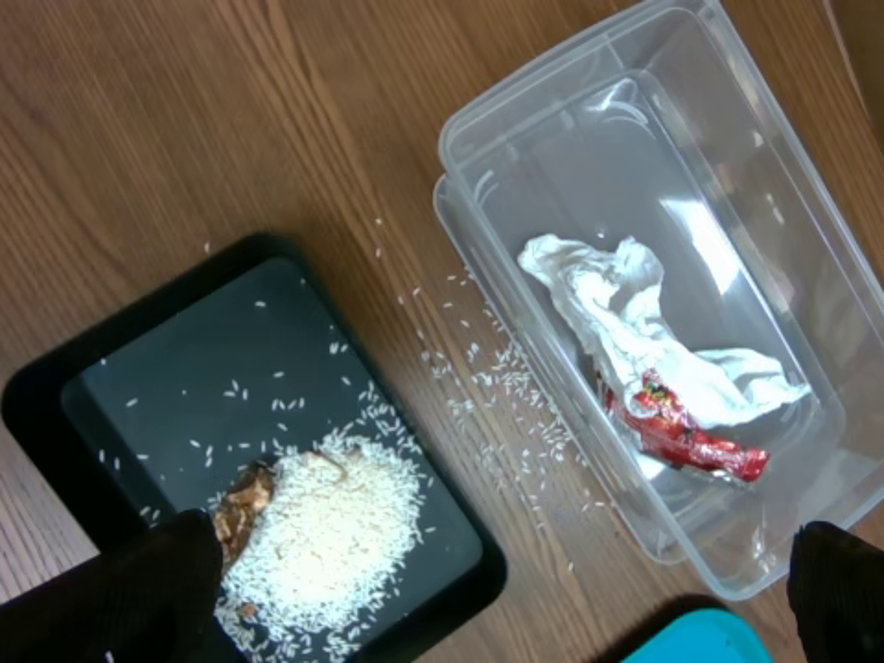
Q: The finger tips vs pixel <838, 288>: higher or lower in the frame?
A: Lower
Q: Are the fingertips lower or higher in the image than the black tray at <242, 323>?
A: Lower
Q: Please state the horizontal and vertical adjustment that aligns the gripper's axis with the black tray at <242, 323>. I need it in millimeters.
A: Left 172 mm, down 90 mm
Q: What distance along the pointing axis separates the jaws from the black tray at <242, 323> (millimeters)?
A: 275 mm
